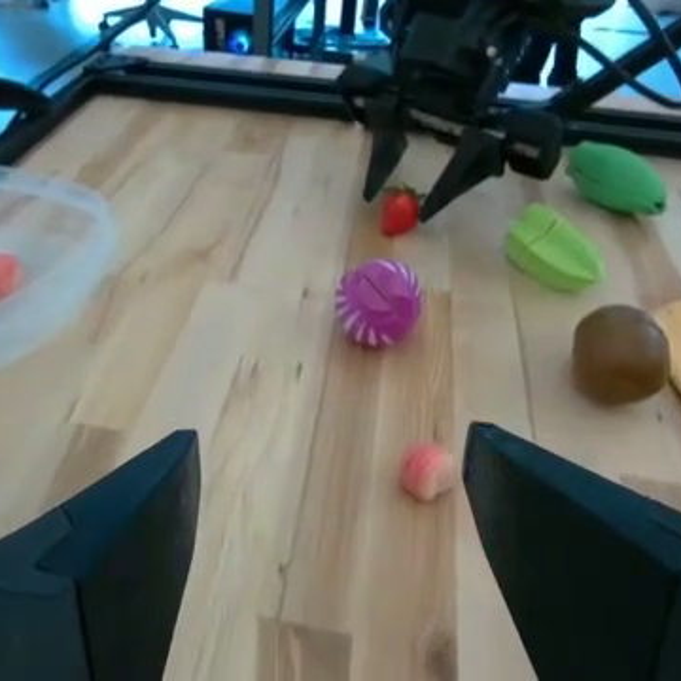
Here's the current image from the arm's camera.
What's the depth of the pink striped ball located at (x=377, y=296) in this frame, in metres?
0.373 metres, roughly.
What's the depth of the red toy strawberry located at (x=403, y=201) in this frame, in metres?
0.493 metres, roughly.
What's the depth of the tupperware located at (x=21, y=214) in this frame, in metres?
0.472 metres, roughly.
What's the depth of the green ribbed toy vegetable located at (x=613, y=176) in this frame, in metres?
0.529 metres, roughly.
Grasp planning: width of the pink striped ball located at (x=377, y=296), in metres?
About 0.052 metres across.
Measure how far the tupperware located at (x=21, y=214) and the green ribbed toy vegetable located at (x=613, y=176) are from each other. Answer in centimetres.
About 49.6 centimetres.
